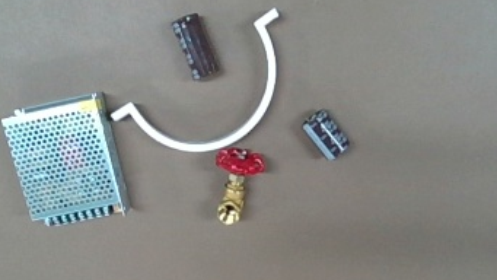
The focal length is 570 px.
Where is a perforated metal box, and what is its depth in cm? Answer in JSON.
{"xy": [61, 142], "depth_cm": 57.1}
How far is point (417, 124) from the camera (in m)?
0.60
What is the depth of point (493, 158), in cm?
61.1
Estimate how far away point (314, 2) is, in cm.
57.4
